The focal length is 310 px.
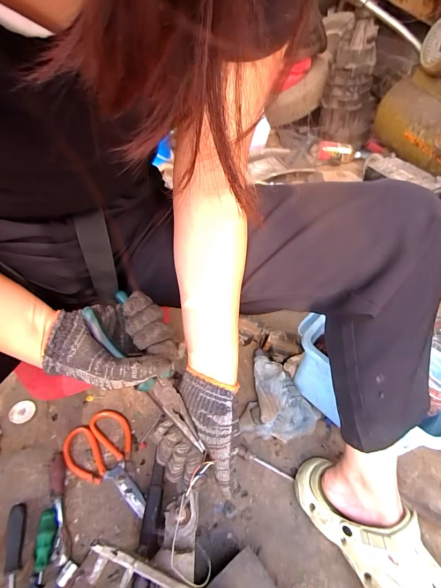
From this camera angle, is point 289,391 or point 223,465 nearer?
point 223,465

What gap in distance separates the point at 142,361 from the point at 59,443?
13.72 inches

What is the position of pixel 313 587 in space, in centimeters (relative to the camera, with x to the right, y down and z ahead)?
(13.3, 42.0, 45.0)

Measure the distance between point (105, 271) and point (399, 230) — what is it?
0.318 m

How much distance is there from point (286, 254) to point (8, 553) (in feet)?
1.741

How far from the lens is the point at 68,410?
0.575 m

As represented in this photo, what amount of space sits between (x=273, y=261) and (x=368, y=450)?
302mm

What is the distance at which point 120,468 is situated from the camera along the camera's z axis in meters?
0.513

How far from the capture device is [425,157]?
1195 millimetres

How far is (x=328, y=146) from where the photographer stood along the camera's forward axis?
5.214ft

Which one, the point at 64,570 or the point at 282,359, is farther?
the point at 282,359

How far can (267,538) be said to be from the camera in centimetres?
48.2

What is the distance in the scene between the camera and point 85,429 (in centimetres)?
53.9

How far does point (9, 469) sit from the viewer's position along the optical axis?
1.616 feet

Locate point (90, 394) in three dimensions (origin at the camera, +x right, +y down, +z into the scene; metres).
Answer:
(-0.244, 0.188, 0.589)

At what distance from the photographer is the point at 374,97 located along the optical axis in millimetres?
1521

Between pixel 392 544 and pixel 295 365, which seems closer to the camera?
pixel 392 544

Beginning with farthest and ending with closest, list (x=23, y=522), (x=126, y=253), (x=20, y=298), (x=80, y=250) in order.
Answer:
1. (x=23, y=522)
2. (x=126, y=253)
3. (x=80, y=250)
4. (x=20, y=298)

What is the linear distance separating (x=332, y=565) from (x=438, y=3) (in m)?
2.100

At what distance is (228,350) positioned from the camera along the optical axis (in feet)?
1.148

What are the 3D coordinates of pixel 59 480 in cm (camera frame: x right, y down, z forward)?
(-24.6, 28.7, 48.1)

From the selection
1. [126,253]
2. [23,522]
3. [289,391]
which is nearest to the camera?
[126,253]

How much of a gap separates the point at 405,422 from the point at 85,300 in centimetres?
46.3
